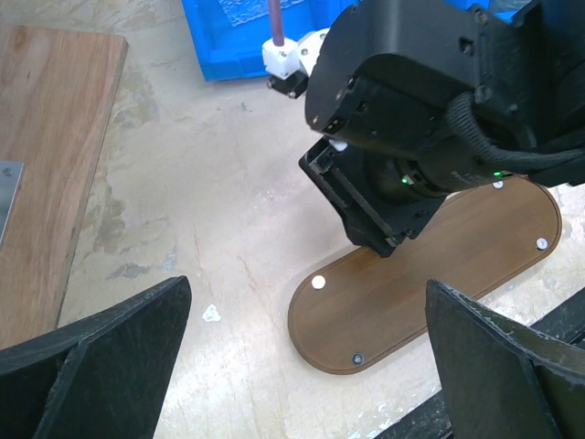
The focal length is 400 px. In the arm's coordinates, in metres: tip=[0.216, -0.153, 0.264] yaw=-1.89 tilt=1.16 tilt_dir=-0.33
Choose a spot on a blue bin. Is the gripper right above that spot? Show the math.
Blue bin: at (225, 59)
Going straight down, the gripper lands at: (307, 324)
Error right in the image ≈ -0.093 m
Error up in the image ≈ 0.264 m
Image right, in the arm's axes = (cos(yaw), sin(yaw)) = (cos(-1.89), sin(-1.89)) = (-0.314, -0.949)
Image up, in the arm's axes = (-sin(yaw), cos(yaw)) = (0.949, -0.314)
Move = error right × image right + error up × image up = -0.093 × (-0.314, -0.949) + 0.264 × (0.949, -0.314) = (0.280, 0.005) m
Target = tip + move = (0.216, -0.153) + (0.280, 0.005) = (0.496, -0.148) m
Length of the move = √(0.280² + 0.005²) = 0.280 m
Lined up (within 0.02 m)? 0.280 ≥ 0.02, so no
